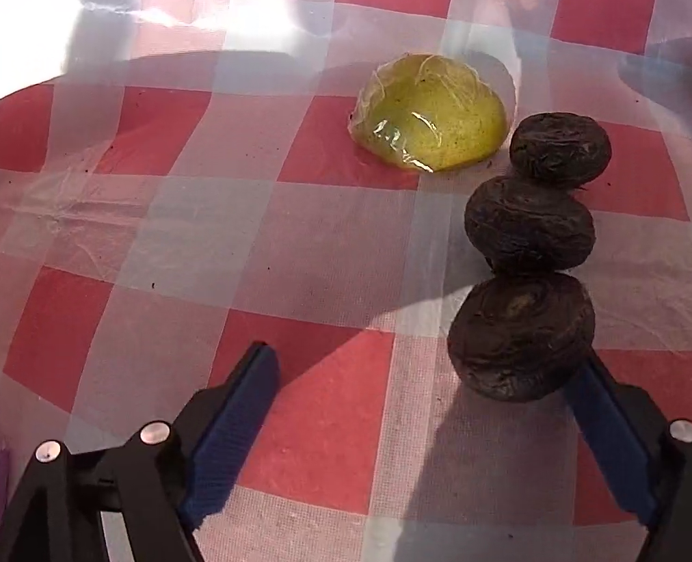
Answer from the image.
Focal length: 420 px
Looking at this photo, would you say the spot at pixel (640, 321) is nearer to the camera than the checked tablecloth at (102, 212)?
Yes.
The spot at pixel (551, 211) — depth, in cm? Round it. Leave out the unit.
11
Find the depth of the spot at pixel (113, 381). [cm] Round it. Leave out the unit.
13
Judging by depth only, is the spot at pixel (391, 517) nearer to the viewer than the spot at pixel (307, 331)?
Yes.
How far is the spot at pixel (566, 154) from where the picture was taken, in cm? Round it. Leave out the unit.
12
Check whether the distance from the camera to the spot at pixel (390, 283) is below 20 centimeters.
Yes.
